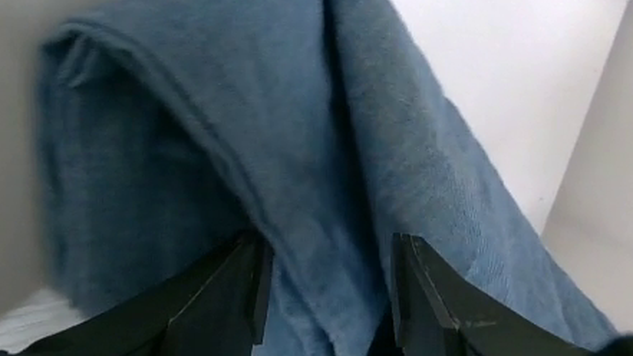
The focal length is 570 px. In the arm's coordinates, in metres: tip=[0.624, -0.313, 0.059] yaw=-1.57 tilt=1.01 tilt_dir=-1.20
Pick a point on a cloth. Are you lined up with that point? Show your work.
Cloth: pixel (256, 89)
Where the gripper would land if lowered vertically: (306, 234)
Error right in the picture ≈ -0.006 m
Error up in the picture ≈ 0.042 m
Picture right, in the arm's axes = (cos(yaw), sin(yaw)) = (cos(-1.57), sin(-1.57)) = (0.001, -1.000)
Picture up, in the arm's axes = (-sin(yaw), cos(yaw)) = (1.000, 0.001)
Move = error right × picture right + error up × picture up = -0.006 × (0.001, -1.000) + 0.042 × (1.000, 0.001) = (0.042, 0.006) m
New position = tip + move = (0.624, -0.313) + (0.042, 0.006) = (0.666, -0.307) m
Distance to move = √(0.042² + 0.006²) = 0.042 m
Lined up (within 0.02 m)? 0.042 ≥ 0.02, so no
